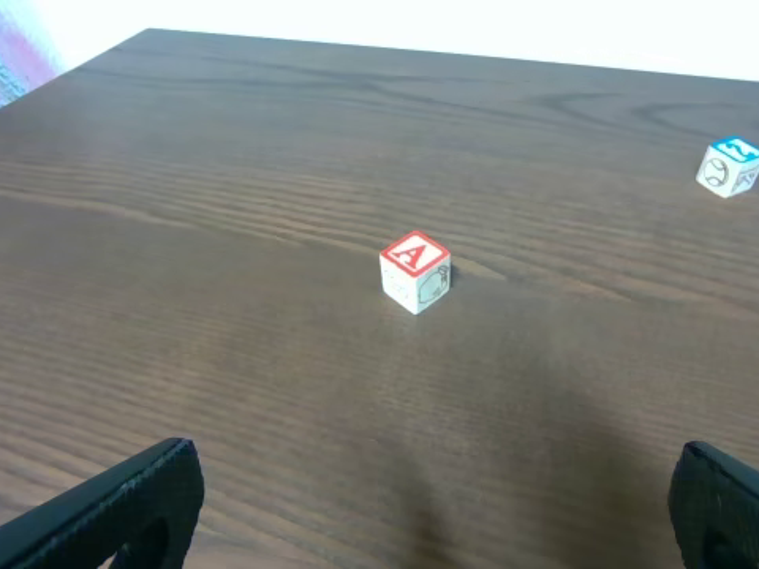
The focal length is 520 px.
remaining stroke from the fingertips to the block @ (416,258) ... 19 cm.
